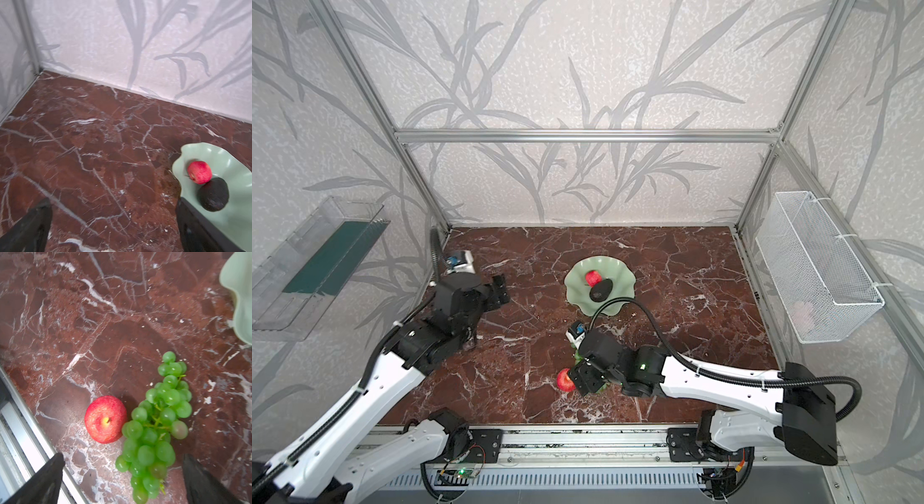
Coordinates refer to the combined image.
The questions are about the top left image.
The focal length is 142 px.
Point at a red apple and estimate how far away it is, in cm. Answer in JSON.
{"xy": [199, 171], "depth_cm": 35.8}
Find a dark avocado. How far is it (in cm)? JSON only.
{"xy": [213, 194], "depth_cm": 32.9}
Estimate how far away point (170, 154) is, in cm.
43.9
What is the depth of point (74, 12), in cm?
44.1
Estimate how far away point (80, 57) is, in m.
0.545
